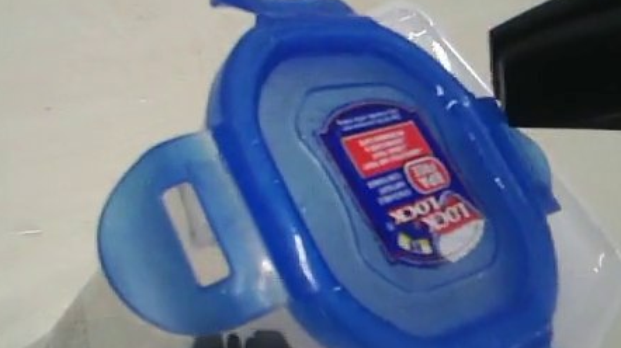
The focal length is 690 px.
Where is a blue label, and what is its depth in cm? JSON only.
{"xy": [425, 216], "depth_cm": 14.7}
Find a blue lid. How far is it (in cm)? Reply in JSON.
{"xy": [377, 205], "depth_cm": 14.3}
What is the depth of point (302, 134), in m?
0.142
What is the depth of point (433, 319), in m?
0.136
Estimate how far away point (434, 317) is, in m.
0.137
